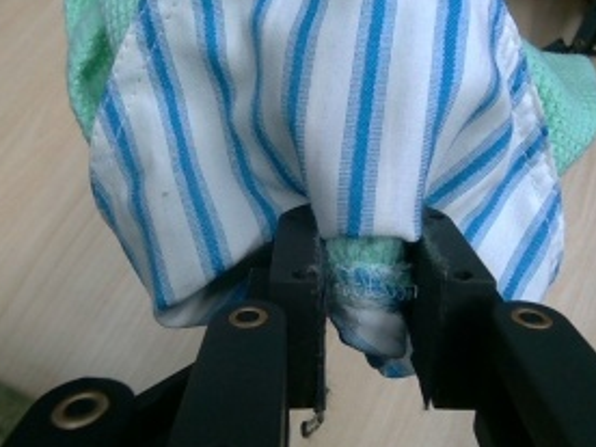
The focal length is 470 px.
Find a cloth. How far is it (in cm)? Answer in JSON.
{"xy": [327, 96], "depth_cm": 8.4}
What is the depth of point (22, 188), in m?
0.30
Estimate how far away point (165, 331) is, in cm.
27.5
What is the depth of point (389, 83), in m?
0.08
